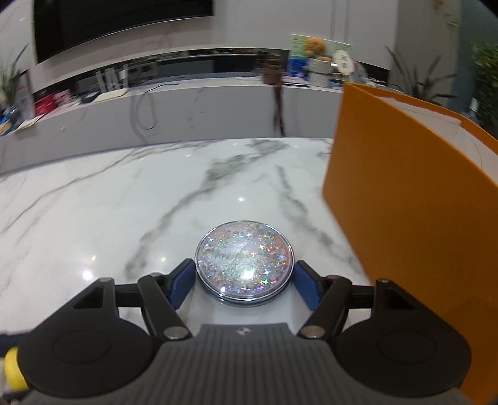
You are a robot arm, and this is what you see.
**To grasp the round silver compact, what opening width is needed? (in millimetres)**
57 millimeters.

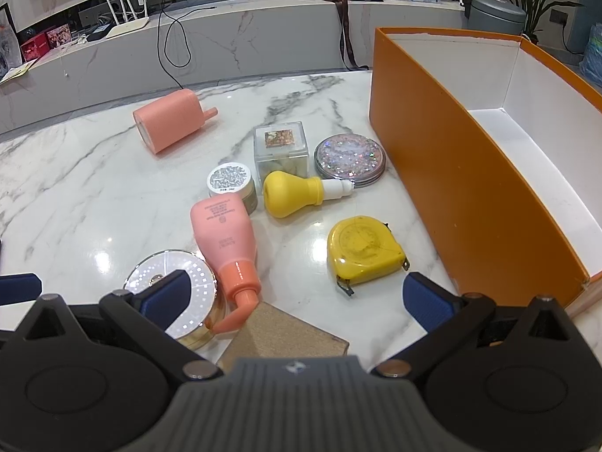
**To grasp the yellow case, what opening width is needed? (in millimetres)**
52 millimeters.

